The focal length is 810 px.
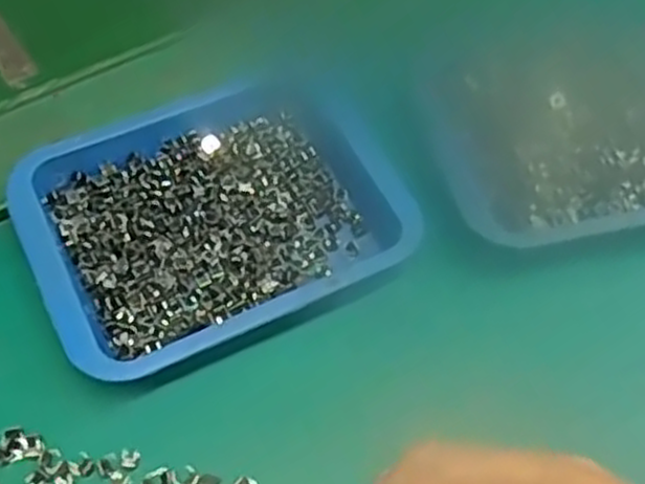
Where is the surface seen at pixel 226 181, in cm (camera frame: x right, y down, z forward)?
(-4.4, -2.8, 36.9)

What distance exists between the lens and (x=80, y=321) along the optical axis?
0.313m

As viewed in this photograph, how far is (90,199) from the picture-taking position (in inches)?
14.07

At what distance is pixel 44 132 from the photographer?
0.375 m

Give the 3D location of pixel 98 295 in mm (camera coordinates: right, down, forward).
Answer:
(-93, 23, 336)

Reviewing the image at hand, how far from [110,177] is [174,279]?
2.40 inches

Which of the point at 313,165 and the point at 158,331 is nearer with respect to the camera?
the point at 158,331

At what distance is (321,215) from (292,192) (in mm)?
18

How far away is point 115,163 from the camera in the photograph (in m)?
0.368

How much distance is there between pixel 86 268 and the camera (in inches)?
13.37

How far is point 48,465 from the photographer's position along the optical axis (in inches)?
11.97

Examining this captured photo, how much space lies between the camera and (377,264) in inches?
13.50

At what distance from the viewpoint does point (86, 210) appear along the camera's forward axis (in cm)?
35.4

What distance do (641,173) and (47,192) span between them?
26.3cm

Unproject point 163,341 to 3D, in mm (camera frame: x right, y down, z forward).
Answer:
(-65, 41, 331)

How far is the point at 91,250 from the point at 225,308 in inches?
2.48

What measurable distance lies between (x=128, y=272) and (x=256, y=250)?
5.5 centimetres

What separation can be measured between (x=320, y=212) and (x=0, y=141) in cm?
15.3

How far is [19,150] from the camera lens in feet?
1.217

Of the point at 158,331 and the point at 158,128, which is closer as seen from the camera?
the point at 158,331

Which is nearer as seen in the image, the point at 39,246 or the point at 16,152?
the point at 39,246
